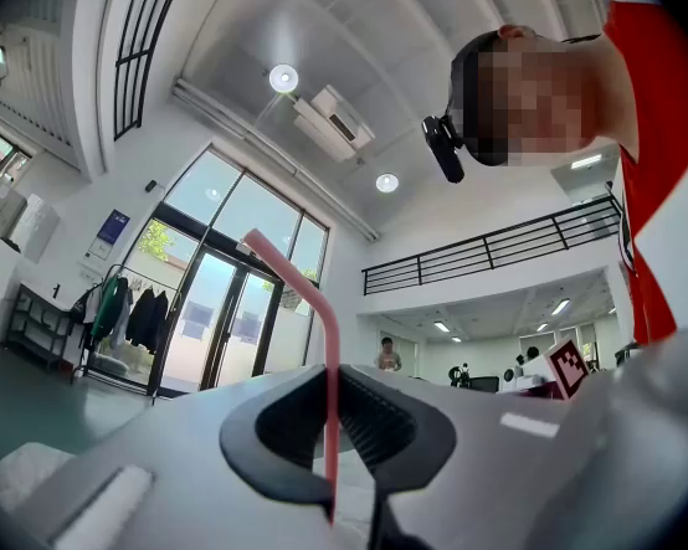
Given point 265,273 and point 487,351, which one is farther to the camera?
point 487,351

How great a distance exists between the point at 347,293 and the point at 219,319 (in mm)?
2904

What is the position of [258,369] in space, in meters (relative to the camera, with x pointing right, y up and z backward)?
(-1.445, -1.633, -2.828)

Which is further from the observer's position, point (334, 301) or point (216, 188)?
point (334, 301)

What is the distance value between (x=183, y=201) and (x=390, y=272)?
468.1 cm

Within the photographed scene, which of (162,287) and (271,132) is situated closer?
(162,287)

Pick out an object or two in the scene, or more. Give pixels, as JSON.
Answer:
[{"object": "pink straw", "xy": [333, 373]}]

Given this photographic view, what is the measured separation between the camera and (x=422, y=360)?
708.0 centimetres

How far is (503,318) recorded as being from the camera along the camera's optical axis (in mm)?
4412

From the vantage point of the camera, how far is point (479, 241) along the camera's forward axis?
11.589ft

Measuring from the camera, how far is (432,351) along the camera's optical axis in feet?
23.296

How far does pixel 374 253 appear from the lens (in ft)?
17.692

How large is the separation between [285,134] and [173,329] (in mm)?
4771

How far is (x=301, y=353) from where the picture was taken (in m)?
3.583

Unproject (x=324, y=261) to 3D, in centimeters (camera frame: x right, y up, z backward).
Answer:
(-47.2, 33.8, -455.5)

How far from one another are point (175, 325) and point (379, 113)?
5.683m

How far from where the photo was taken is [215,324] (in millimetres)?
2514

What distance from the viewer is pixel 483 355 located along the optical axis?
5831mm
